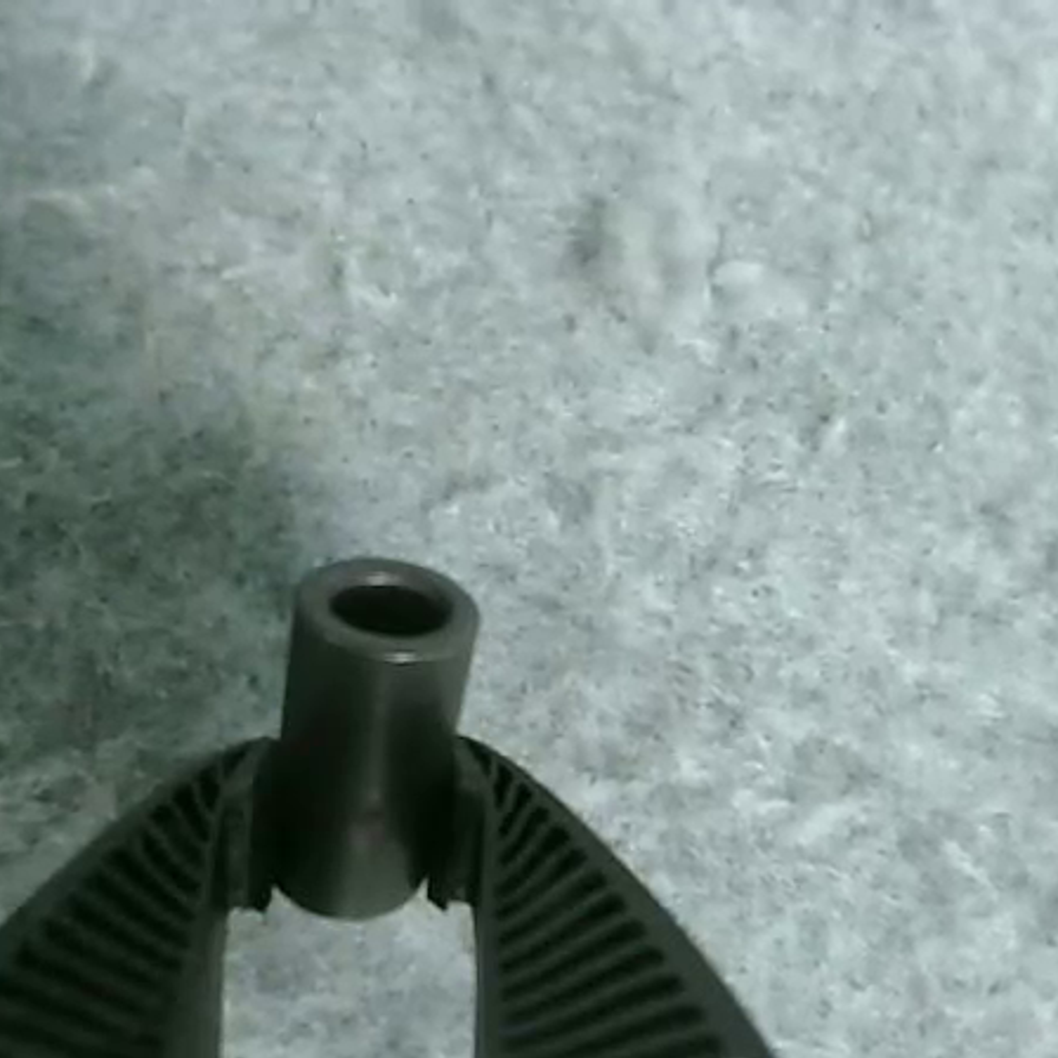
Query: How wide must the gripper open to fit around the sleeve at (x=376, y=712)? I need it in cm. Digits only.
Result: 1.9
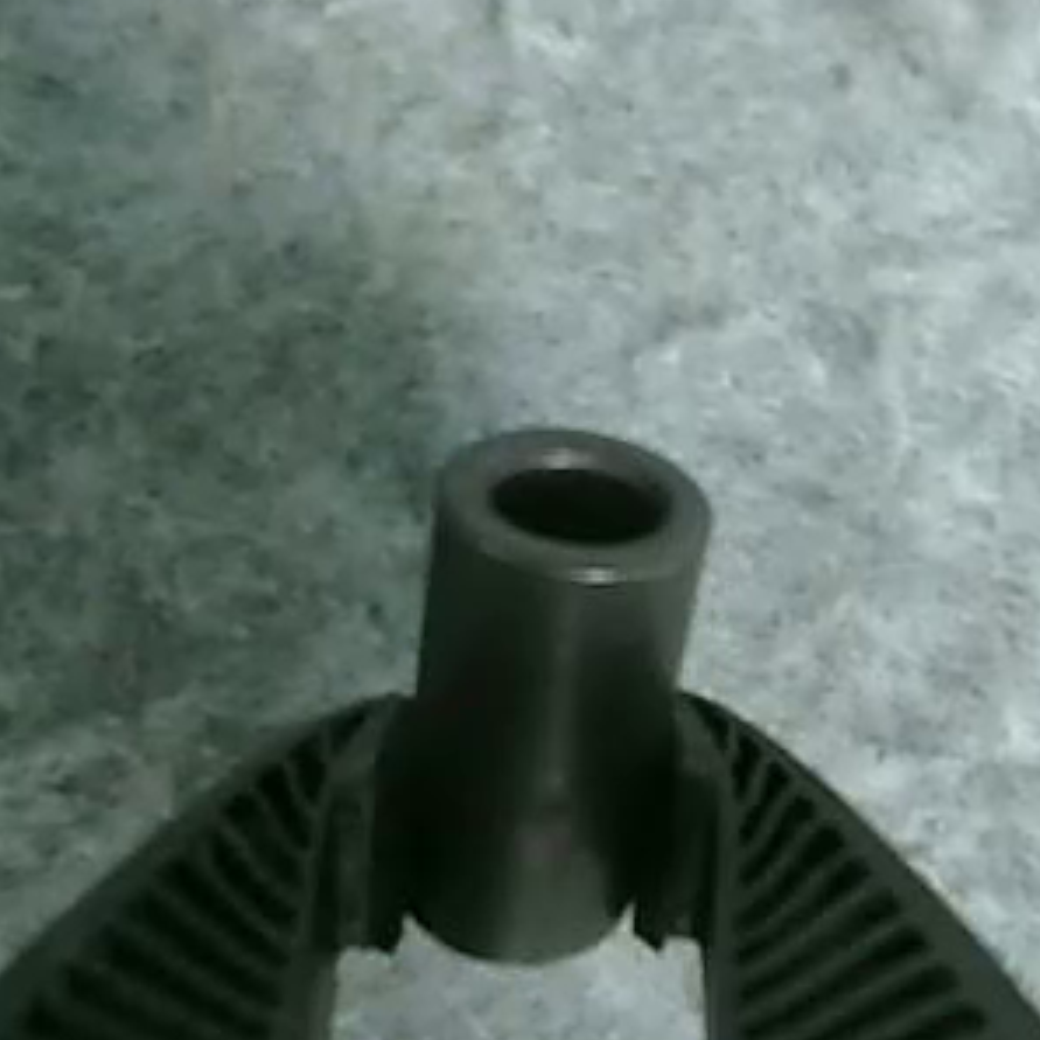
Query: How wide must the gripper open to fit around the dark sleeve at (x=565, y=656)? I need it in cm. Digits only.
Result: 1.9
